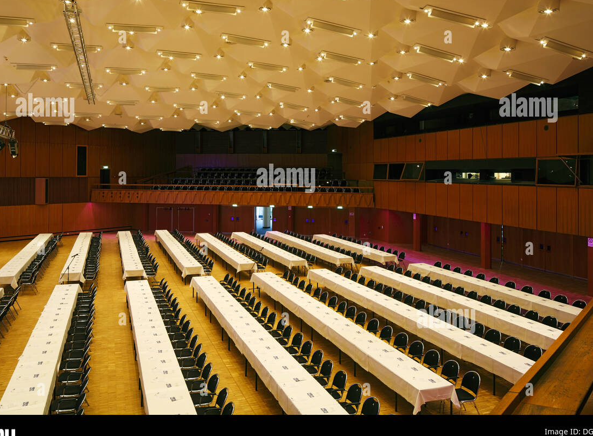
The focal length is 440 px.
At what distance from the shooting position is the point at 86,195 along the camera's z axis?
2893cm

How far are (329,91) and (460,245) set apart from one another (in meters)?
11.9

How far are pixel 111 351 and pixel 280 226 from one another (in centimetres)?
2146

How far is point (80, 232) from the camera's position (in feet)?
93.6

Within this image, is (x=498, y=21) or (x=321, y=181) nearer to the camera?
(x=498, y=21)

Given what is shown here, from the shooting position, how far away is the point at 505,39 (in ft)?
36.8

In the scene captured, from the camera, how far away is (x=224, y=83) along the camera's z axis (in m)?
17.4

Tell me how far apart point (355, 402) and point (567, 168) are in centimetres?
1358

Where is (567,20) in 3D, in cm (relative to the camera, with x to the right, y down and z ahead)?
(575, -420, 937)

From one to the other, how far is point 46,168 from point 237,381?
23.7 metres

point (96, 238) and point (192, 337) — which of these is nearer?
point (192, 337)

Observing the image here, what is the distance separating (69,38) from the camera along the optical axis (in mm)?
11611

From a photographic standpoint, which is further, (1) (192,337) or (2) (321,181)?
(2) (321,181)

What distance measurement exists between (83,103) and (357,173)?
17.2 meters

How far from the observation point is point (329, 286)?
576 inches

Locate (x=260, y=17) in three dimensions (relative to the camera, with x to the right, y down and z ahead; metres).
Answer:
(-0.89, -4.89, 10.57)

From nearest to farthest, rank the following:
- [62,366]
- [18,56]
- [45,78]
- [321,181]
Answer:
[62,366] → [18,56] → [45,78] → [321,181]

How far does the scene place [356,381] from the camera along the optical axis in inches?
358

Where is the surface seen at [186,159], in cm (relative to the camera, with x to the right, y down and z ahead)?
(-853, -457, 3386)

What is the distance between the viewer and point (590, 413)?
7.91 ft

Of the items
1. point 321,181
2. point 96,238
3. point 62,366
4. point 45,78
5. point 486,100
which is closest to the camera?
point 62,366

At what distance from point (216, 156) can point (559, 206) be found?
23986mm

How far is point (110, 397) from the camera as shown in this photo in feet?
27.2
